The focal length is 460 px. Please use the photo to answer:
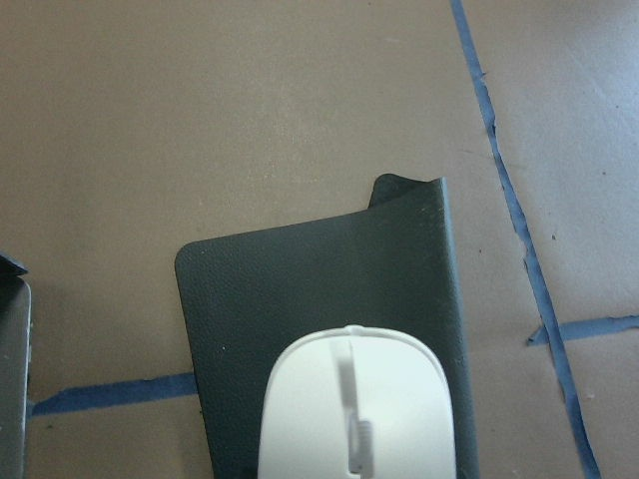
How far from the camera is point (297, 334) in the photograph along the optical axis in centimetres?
22.8

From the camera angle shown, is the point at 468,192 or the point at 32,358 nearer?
the point at 32,358

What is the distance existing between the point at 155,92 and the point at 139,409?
6.69 inches

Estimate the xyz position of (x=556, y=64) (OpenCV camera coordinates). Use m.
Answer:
(0.180, -0.135, 0.352)

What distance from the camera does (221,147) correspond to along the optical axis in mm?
261

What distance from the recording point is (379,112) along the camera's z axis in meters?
0.296

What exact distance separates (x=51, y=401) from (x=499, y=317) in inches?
9.05

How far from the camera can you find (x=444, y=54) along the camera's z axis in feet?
1.075

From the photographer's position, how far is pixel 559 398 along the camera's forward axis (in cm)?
25.8

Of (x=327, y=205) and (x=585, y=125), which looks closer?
(x=327, y=205)

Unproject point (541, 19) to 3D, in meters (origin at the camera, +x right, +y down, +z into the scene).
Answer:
(0.176, -0.177, 0.367)

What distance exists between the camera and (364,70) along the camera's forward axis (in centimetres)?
30.5

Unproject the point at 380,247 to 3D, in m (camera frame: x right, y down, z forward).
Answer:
(0.033, 0.003, 0.251)

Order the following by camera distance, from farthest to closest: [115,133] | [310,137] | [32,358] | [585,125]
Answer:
[585,125] → [310,137] → [115,133] → [32,358]

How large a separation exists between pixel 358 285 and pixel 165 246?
10.1cm

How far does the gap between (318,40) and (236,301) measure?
183 millimetres

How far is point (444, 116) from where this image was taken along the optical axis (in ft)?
1.011

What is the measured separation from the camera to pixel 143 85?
263mm

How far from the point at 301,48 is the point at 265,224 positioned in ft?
0.412

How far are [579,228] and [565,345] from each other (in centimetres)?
8.1

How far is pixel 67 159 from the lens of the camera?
238 millimetres

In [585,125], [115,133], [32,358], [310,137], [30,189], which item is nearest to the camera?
[32,358]
